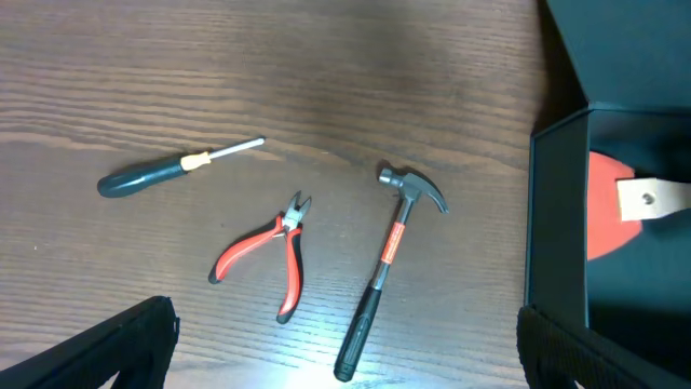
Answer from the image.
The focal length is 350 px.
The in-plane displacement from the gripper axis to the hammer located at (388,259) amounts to 3.4 cm to the right and 11.0 cm down.
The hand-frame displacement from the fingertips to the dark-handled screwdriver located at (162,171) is 16.3 cm to the left, 4.4 cm down and 21.3 cm forward.
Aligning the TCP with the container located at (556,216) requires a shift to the right.
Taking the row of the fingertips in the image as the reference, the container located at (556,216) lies above it.
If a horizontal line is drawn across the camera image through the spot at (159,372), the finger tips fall above it.
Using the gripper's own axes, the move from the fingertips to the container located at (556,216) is 16.0 cm to the right, 6.0 cm down and 16.2 cm forward.
